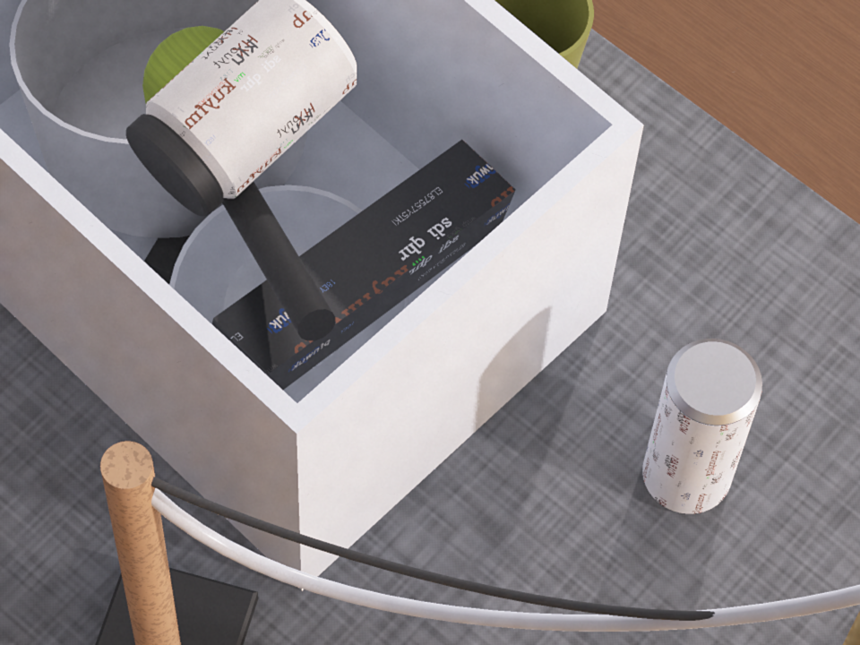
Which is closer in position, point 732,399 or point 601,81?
point 732,399

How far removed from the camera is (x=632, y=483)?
5.108 feet

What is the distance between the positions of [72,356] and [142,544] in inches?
11.26

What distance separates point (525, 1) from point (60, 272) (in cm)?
35.5

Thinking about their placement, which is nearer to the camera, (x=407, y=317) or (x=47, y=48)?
(x=407, y=317)

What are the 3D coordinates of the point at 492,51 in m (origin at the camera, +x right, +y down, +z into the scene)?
(0.035, -0.151, 1.461)

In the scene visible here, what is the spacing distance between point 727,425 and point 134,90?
45.0 cm

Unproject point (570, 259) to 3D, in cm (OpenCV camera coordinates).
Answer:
(7.9, -3.6, 147.8)

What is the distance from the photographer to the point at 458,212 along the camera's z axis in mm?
1508

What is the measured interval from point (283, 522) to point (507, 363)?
0.169 m

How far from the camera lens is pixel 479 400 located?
1532mm

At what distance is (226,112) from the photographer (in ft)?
4.644

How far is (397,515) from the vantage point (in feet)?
5.061

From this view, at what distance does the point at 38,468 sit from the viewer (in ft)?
5.081

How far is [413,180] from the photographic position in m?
1.513

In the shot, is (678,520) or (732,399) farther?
(678,520)

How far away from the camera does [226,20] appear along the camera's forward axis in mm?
1648
